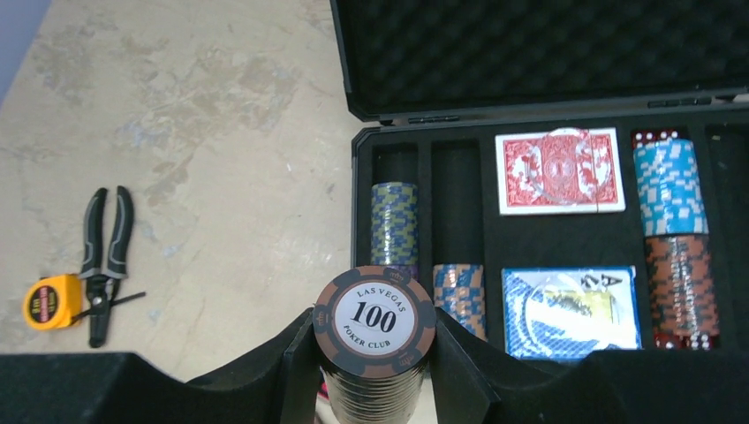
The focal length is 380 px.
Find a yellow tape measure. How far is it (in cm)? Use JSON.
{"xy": [53, 296], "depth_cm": 41.1}
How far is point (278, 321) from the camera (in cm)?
38.0
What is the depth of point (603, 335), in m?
0.27
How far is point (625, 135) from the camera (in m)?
0.30
